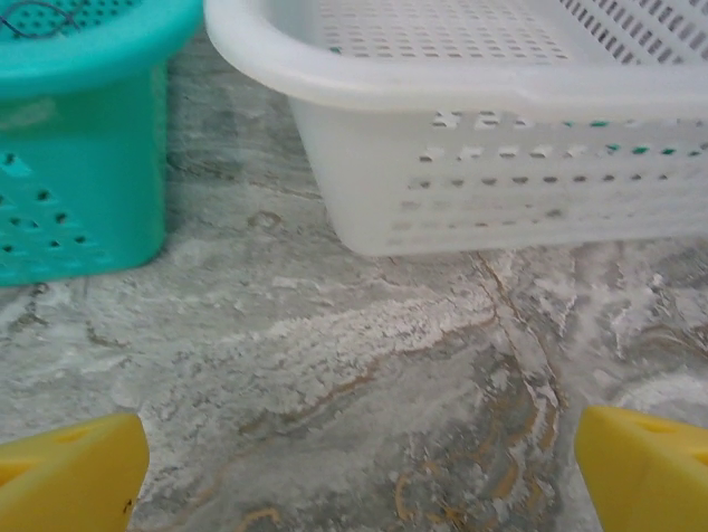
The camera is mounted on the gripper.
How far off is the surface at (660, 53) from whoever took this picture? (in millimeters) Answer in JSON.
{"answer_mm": 255}
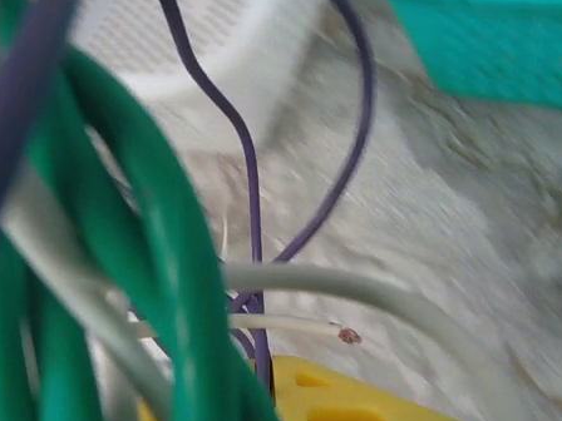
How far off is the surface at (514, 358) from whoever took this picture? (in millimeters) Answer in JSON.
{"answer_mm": 200}
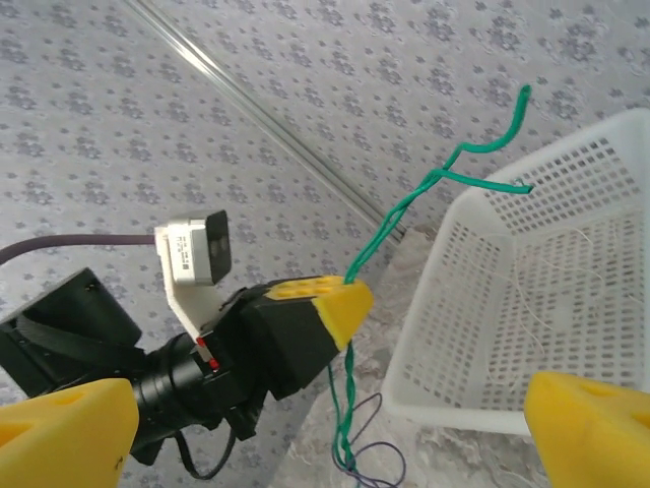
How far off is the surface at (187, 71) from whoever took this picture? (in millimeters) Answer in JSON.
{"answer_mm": 832}
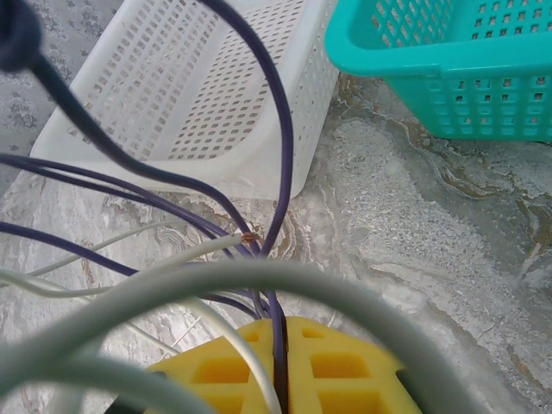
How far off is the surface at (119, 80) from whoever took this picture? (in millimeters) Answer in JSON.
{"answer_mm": 347}
